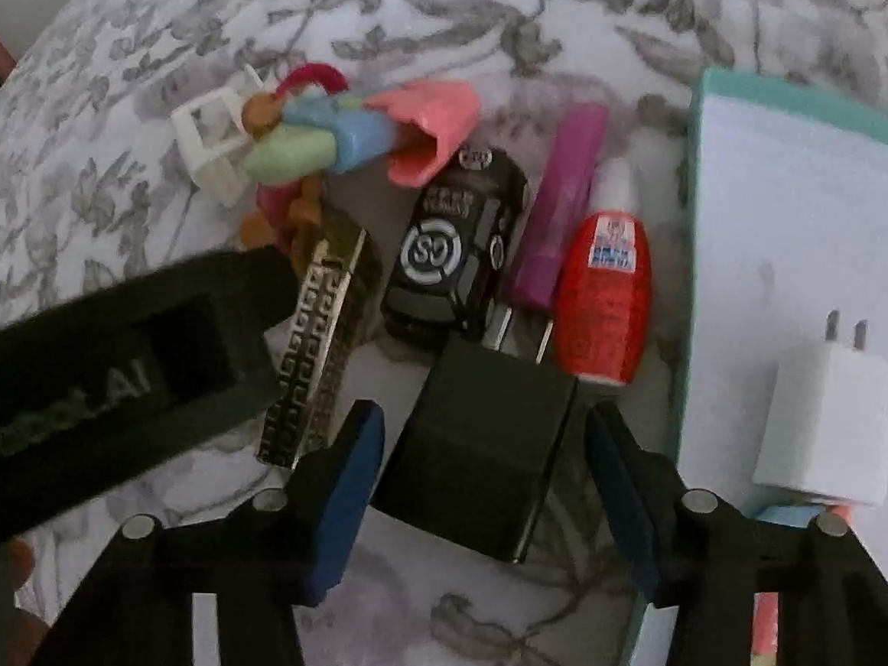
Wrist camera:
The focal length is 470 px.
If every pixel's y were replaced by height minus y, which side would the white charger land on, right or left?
right
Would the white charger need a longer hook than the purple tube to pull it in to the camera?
no
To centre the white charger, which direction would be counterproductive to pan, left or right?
left
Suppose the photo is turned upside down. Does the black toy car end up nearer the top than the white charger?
no
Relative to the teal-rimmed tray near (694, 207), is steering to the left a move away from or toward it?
away from
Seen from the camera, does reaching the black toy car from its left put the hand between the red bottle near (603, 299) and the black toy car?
no
